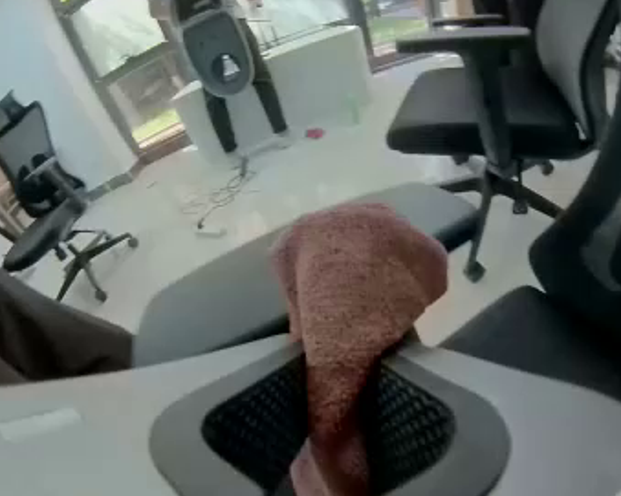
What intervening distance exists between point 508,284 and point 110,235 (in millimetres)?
2239

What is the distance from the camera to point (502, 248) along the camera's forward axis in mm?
792

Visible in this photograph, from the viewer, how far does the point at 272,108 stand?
1690 millimetres

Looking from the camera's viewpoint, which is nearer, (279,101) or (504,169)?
(504,169)

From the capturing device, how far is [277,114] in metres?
1.724

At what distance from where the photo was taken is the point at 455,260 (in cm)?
83.3

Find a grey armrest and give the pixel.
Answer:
[191, 288]

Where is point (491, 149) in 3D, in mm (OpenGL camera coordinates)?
(376, 196, -476)

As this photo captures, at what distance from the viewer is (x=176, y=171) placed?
7.170 ft

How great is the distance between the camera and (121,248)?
1629 millimetres

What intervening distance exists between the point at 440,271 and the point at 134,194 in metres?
2.637

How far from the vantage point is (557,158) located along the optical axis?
1.491ft

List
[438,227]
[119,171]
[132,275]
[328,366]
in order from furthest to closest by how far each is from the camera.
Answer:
[119,171] → [132,275] → [438,227] → [328,366]

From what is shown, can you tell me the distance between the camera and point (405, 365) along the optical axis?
82 millimetres

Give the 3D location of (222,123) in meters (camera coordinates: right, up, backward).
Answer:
(-0.609, 0.817, -1.707)

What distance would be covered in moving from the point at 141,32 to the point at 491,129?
2.906 metres

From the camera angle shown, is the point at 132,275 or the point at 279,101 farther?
the point at 279,101

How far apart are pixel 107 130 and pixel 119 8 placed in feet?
3.790
